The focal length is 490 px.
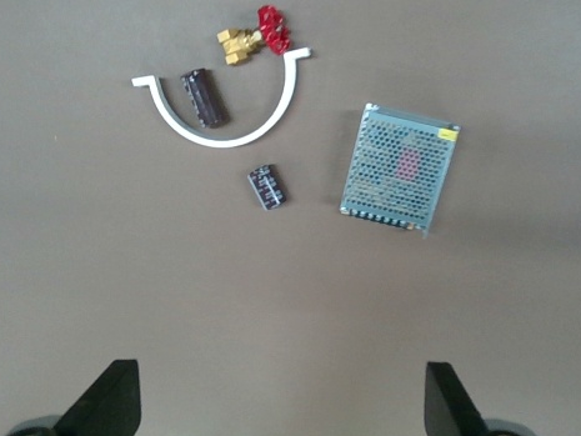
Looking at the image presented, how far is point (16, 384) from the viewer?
27.45 inches

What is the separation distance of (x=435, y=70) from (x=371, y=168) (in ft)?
0.42

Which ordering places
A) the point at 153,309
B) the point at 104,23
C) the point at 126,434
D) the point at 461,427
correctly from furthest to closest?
the point at 153,309, the point at 104,23, the point at 126,434, the point at 461,427

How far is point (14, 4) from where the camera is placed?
1.801 ft

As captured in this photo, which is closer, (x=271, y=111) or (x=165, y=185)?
(x=271, y=111)

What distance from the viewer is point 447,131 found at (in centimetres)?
50.2

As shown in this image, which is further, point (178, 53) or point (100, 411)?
point (178, 53)

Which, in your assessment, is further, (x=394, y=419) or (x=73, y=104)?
(x=394, y=419)

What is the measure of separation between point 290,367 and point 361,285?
0.15 m

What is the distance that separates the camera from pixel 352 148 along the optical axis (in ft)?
1.82

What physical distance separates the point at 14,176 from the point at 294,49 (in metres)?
0.38

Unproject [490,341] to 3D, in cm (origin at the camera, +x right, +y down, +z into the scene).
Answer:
(25.4, 15.7, 60.5)

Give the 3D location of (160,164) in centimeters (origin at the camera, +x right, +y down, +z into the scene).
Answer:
(-15.5, -6.5, 58.6)

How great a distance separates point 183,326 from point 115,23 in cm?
37.9

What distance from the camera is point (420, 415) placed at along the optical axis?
0.65m

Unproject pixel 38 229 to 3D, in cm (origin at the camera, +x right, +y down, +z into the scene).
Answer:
(-31.9, 1.4, 62.6)

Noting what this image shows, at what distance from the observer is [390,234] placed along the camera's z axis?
579mm

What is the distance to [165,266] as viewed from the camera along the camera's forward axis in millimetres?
623

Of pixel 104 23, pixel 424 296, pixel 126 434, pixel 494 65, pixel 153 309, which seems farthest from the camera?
pixel 153 309

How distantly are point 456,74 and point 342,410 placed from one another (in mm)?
453

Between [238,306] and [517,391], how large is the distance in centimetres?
38.1

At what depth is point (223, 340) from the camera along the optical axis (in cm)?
64.4

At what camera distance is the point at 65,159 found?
59.6 cm
